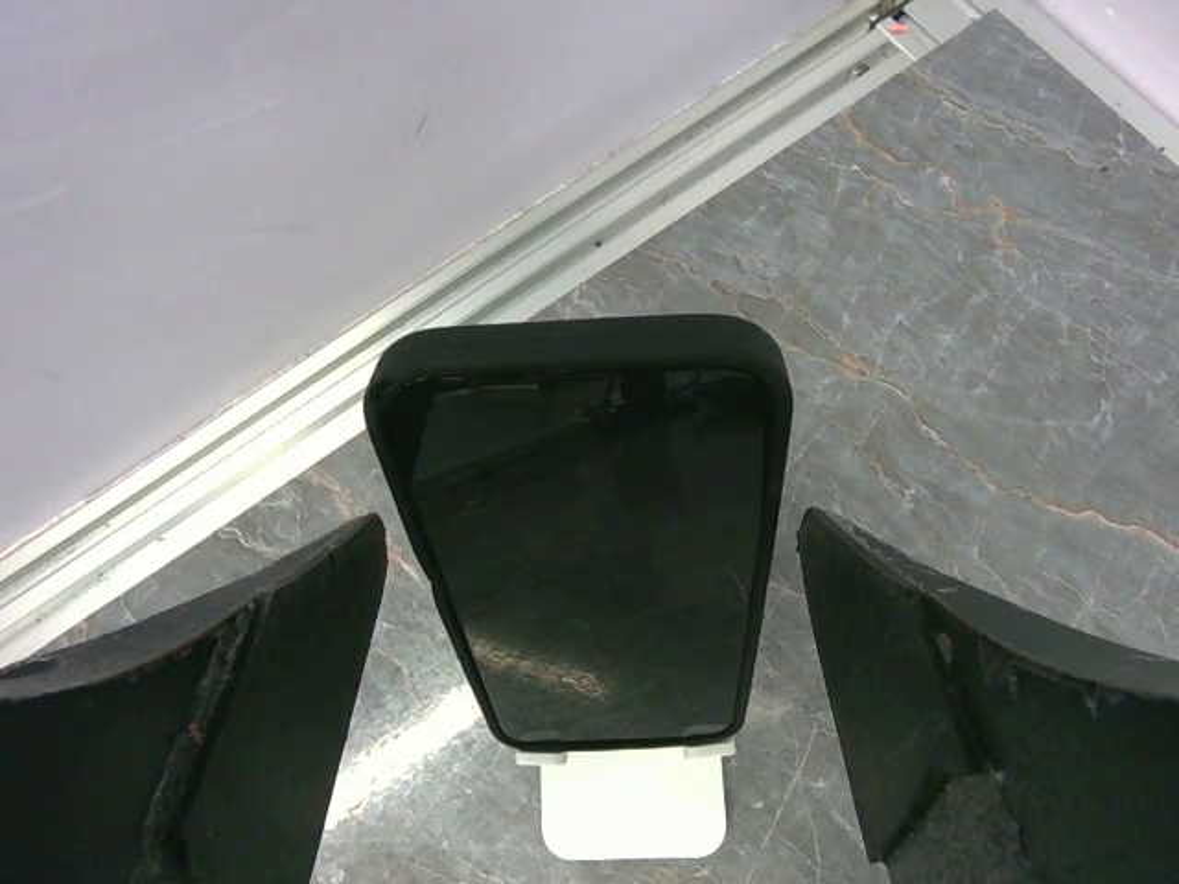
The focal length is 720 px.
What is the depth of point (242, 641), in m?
0.091
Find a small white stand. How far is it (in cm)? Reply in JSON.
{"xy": [623, 802], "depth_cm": 25.7}
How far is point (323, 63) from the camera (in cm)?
24.6
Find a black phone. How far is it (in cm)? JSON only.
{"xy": [583, 470], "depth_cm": 13.3}
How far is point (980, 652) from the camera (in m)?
0.081
